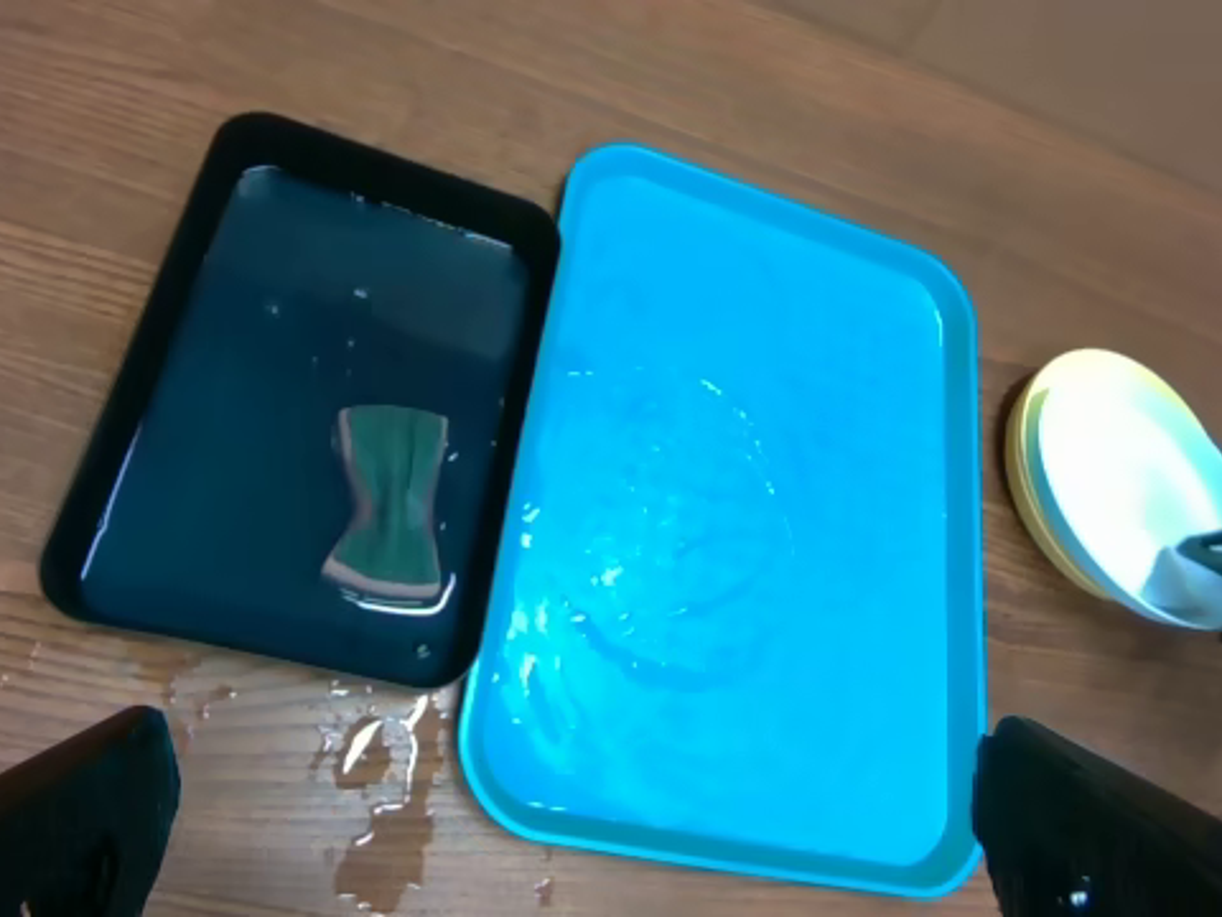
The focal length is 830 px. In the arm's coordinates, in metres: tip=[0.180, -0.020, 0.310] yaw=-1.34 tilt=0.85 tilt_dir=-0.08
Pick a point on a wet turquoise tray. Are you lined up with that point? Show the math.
Wet turquoise tray: pixel (724, 704)
Where the gripper would land if lowered vertically: (348, 752)
Error right in the image ~ 0.193 m
Error up in the image ~ 0.025 m
Image right, in the arm's axes = (cos(yaw), sin(yaw)) = (cos(-1.34), sin(-1.34)) = (0.229, -0.973)
Image up, in the arm's axes = (-sin(yaw), cos(yaw)) = (0.973, 0.229)
Move = error right * image right + error up * image up = 0.193 * (0.229, -0.973) + 0.025 * (0.973, 0.229) = (0.069, -0.182) m
New position = tip + move = (0.180, -0.020) + (0.069, -0.182) = (0.249, -0.202) m
Distance to move = sqrt(0.069**2 + (-0.182)**2) = 0.195 m
Lined up (within 0.02 m)? 0.195 >= 0.02, so no
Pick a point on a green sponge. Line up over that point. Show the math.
Green sponge: pixel (390, 436)
Where the gripper would land if lowered vertically: (348, 752)
Error right in the image ~ 0.005 m
Error up in the image ~ 0.145 m
Image right, in the arm's axes = (cos(yaw), sin(yaw)) = (cos(-1.34), sin(-1.34)) = (0.229, -0.973)
Image up, in the arm's axes = (-sin(yaw), cos(yaw)) = (0.973, 0.229)
Move = error right * image right + error up * image up = 0.005 * (0.229, -0.973) + 0.145 * (0.973, 0.229) = (0.142, 0.028) m
New position = tip + move = (0.180, -0.020) + (0.142, 0.028) = (0.322, 0.008) m
Distance to move = sqrt(0.142**2 + 0.028**2) = 0.145 m
Lined up already (within 0.02 m)? 0.145 >= 0.02, so no
